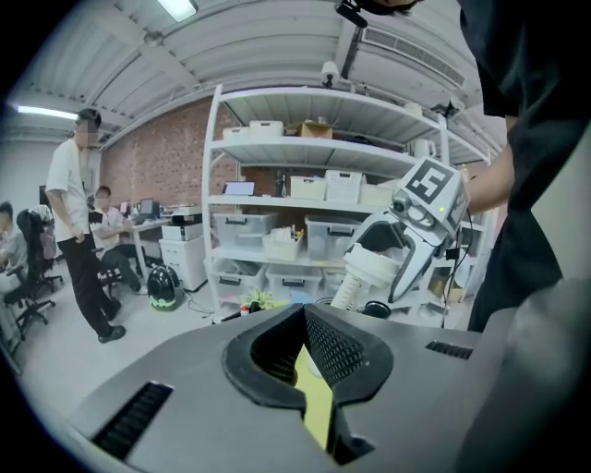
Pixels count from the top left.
In camera coordinates, pixel (186, 251) has a depth of 117.6 centimeters.
The distance from the camera to pixel (301, 164) is 141.6 centimeters.
Taking depth into account, pixel (186, 251) and pixel (244, 159) are 110.0 centimeters apart.
From the viewpoint of this photo, pixel (420, 204) is 14.6 centimeters away.
